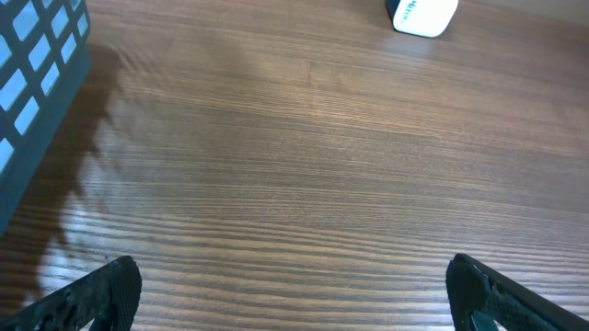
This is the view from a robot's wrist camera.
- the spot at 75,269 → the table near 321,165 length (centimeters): 20
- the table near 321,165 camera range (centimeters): 29
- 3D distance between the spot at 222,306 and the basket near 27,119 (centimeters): 18
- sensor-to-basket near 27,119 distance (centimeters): 19
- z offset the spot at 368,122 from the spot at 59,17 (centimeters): 12
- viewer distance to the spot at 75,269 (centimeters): 20
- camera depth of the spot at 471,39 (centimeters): 50
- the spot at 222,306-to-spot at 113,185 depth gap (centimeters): 3
